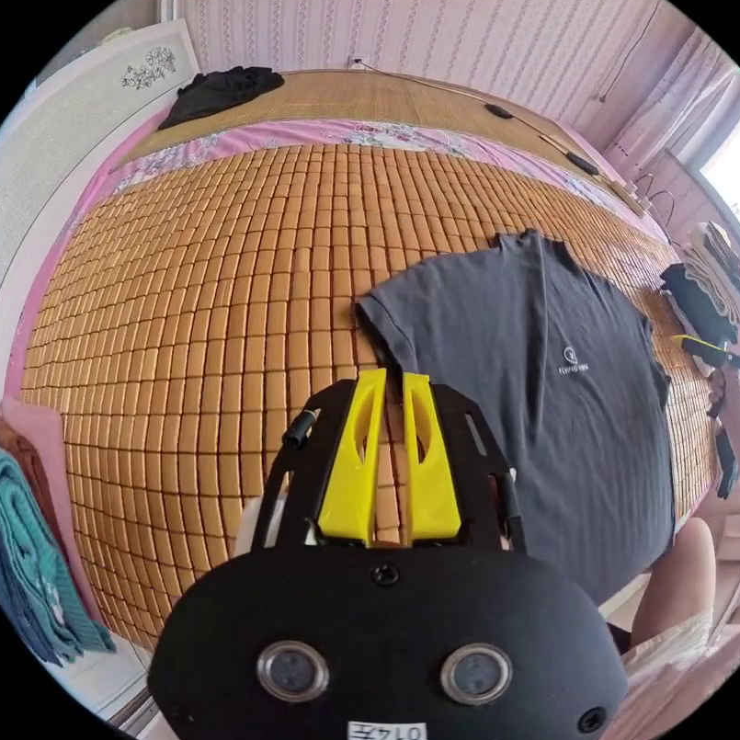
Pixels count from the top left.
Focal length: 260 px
Q: Distance from the point at column 391, row 163 to the point at column 594, row 353? (Unit: centimeters) Number only.
A: 55.5
Q: So how far away from us is the point at column 399, row 200 in this picture? (Unit: centimeters) Number only.
A: 40.3
Q: How far does the camera sit from the point at column 367, row 249? (Unit: centimeters) Number only.
A: 35.0
Q: Q: distance between the point at column 367, row 249 and the point at column 399, row 200? (Unit: centimeters) Number only.
A: 15.0
